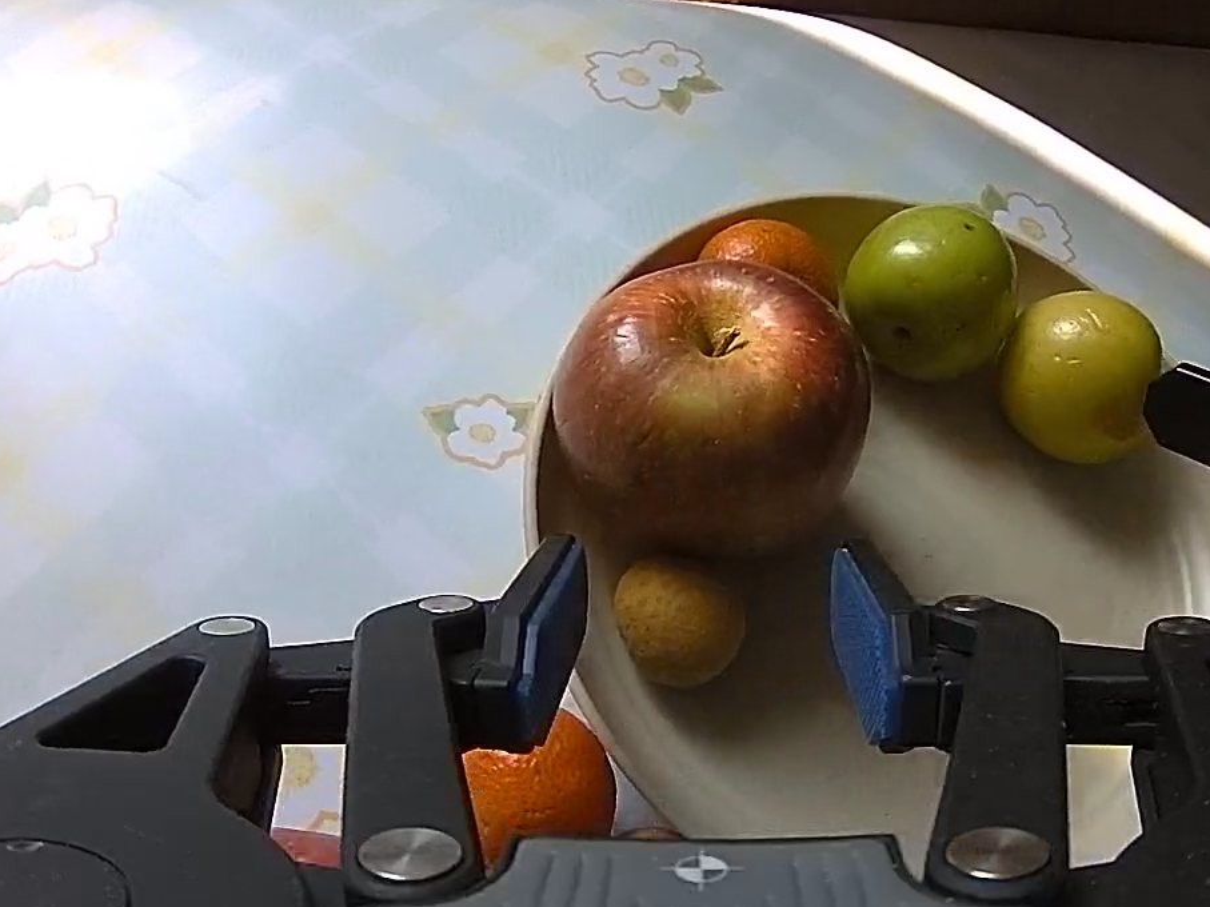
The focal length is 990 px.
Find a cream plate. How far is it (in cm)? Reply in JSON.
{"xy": [1070, 556], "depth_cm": 24.9}
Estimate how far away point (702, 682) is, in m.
0.20
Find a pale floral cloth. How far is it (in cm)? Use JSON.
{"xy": [56, 250], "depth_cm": 22.6}
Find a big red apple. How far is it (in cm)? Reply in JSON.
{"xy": [710, 410], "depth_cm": 18.4}
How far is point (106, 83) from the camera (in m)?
0.27
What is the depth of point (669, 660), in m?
0.19
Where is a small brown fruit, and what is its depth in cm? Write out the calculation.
Location: (679, 619)
Edges: (650, 556), (712, 679)
Apparent size = sqrt((712 - 650)^2 + (679 - 556)^2) = 138 px
Actual size ≈ 2.9 cm
Depth = focal length * actual size / apparent size = 990 * 2.9 / 138 = 20.8 cm
